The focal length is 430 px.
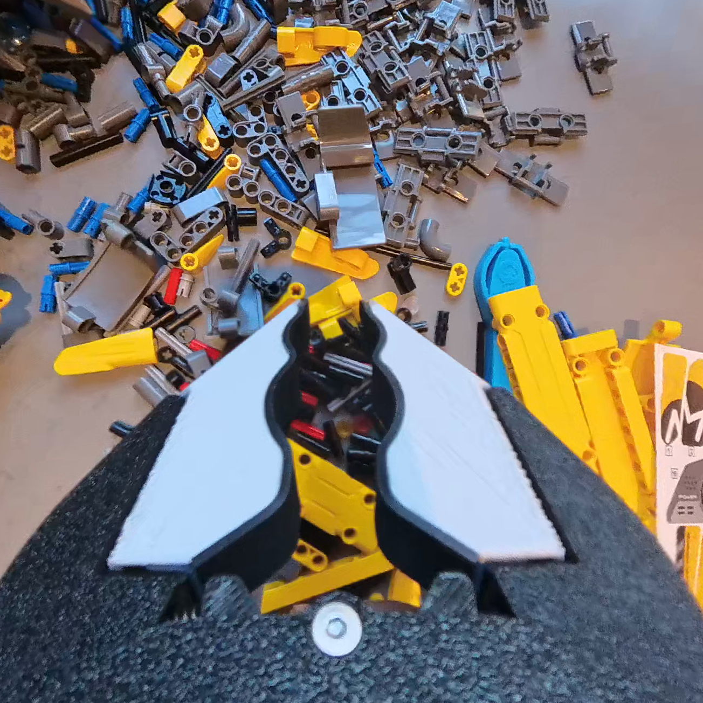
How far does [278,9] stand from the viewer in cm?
19.8

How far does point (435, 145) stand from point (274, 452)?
0.17m

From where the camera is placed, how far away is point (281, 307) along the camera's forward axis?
0.615 feet

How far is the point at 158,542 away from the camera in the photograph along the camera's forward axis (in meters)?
0.06

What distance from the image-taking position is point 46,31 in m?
0.18

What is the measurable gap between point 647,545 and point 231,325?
139 mm

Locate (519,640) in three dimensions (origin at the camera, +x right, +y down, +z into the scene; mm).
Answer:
(19, 34, 51)

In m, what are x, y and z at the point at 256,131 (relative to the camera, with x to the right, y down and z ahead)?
(-0.044, -0.102, 0.199)

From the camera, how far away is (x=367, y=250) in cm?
20.1

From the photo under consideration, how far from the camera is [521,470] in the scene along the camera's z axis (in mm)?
78

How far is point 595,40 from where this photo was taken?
0.22m

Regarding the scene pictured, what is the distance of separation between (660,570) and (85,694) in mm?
75

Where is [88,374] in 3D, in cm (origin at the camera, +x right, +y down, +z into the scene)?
(-11.2, 1.0, 18.1)

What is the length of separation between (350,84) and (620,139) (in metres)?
0.14

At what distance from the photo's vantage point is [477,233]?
209 millimetres

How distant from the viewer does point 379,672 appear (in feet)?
0.16
